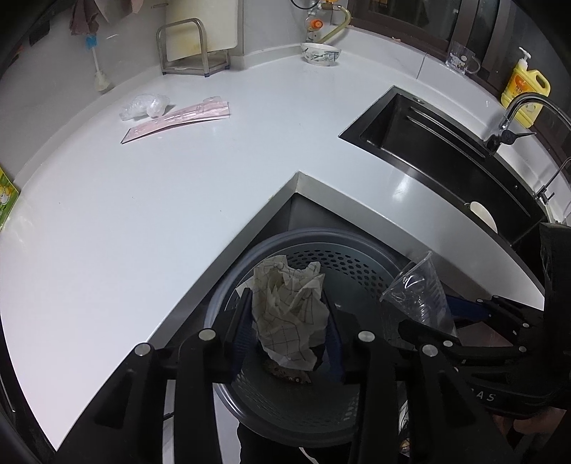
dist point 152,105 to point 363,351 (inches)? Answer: 16.5 in
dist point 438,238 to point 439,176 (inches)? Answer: 18.8 in
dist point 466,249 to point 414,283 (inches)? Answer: 5.2 in
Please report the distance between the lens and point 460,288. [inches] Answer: 7.7 in
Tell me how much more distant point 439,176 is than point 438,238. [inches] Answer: 12.7 in
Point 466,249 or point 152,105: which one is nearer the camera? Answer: point 466,249
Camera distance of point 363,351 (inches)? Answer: 2.7 in
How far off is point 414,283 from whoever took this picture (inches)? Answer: 5.7 in
